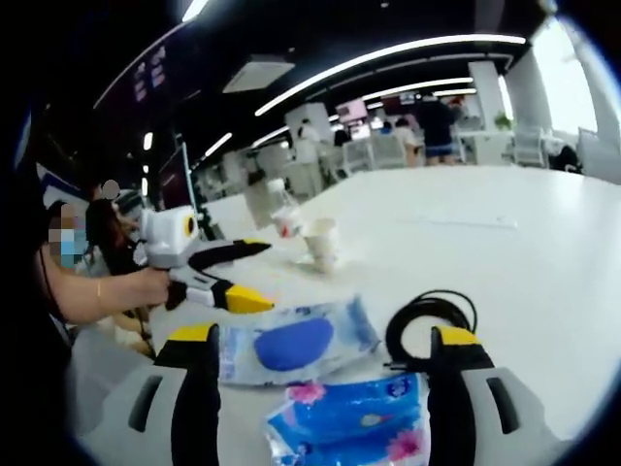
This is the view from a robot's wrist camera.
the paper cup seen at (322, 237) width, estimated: 0.05 meters.
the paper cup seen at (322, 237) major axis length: 0.09 meters.
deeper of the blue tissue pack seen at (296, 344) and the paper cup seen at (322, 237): The paper cup.
